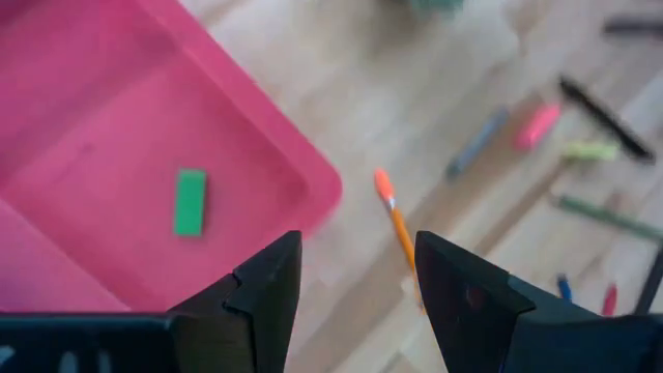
Input: For this image, determine the depth of the spot at (x=323, y=173).
Output: about 28.7 cm
Input: For this image, determine the depth of the spot at (x=377, y=183).
Output: about 29.7 cm
Input: For this image, determine the depth of the spot at (x=357, y=70).
Output: about 29.2 cm
Input: For this image, determine the depth of the spot at (x=32, y=26).
Output: about 23.7 cm
